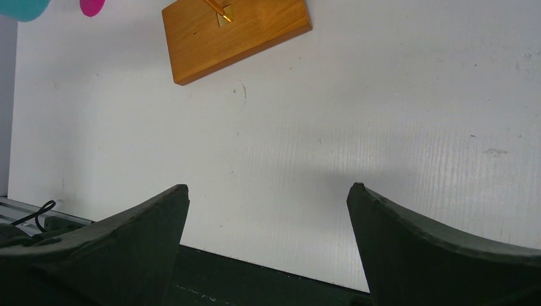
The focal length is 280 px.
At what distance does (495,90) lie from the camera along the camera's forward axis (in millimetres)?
268

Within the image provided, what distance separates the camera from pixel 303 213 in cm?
34.5

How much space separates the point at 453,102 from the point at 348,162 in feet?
0.404

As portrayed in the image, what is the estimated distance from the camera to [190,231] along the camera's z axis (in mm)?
416

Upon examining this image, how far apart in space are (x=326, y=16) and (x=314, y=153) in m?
0.168

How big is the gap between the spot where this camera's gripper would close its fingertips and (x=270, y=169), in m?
0.215

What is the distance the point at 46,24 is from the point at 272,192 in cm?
62.6

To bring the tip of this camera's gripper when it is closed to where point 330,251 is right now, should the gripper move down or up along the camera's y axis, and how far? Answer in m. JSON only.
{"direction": "down", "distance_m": 0.098}

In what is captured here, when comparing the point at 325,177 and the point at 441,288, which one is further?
the point at 325,177

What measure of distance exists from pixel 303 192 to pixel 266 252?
0.317ft

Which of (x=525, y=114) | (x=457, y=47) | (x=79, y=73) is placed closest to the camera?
(x=525, y=114)

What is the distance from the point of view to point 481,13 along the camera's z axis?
0.273m

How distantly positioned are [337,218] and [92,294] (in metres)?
0.290

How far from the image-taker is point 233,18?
367mm

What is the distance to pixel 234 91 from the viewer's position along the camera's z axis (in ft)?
1.275

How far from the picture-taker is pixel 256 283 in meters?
0.370

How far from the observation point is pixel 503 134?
0.265 metres

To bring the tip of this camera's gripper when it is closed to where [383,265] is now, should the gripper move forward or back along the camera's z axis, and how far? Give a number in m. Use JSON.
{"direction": "back", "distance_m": 0.045}

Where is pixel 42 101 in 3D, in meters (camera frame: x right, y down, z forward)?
(-0.492, -0.117, 0.587)

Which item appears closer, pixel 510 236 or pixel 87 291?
pixel 87 291

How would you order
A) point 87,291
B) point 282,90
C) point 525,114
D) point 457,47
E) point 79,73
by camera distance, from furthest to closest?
point 79,73
point 282,90
point 457,47
point 525,114
point 87,291

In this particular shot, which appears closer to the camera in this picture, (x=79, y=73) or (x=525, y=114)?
(x=525, y=114)

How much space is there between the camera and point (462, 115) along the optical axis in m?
0.278

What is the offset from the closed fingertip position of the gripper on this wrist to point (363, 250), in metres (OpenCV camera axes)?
(0.044, 0.025, -0.024)

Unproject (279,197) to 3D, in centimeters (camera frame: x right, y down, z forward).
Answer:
(1.1, 5.4, 35.8)

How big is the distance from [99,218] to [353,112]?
1.573 feet

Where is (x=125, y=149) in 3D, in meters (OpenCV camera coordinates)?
(-0.254, -0.010, 0.477)
